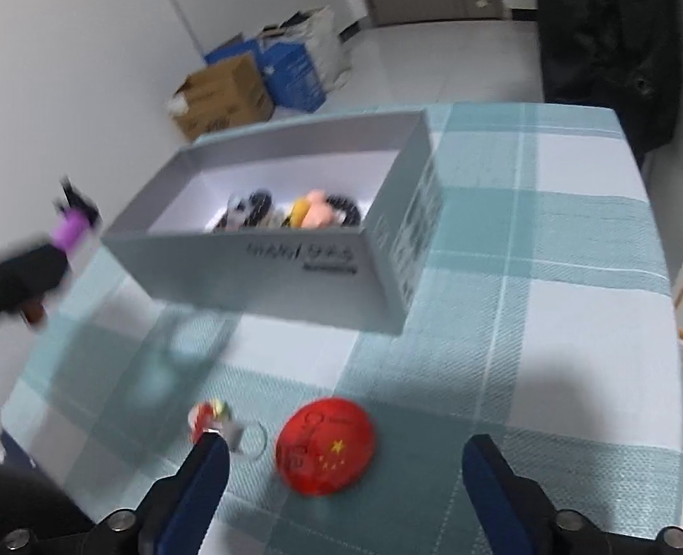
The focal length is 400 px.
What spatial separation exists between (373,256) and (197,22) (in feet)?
4.937

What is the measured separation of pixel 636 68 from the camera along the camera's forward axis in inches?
11.08

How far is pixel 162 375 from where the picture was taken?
0.205 metres

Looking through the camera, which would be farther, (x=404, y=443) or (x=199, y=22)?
(x=199, y=22)

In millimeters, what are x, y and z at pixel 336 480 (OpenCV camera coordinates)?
(-2, 73, 130)

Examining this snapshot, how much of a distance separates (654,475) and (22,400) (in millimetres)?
406

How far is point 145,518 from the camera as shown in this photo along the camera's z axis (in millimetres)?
65

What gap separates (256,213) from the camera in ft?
0.779

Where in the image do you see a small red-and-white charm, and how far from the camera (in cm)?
(209, 415), 16.7 cm

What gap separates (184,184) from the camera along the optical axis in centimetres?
27.4

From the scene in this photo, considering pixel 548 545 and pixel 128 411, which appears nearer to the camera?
pixel 548 545

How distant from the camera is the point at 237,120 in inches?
43.65

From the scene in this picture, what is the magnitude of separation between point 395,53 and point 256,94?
960 mm

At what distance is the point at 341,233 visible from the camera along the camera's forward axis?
0.449ft

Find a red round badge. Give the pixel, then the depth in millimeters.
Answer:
(328, 444), 142 millimeters

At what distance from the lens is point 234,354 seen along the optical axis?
0.651ft

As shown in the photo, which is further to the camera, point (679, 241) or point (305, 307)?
point (679, 241)

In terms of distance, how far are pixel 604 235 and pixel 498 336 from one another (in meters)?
0.088

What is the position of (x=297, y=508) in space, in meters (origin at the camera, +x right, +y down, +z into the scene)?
(-0.018, 0.088, 0.134)
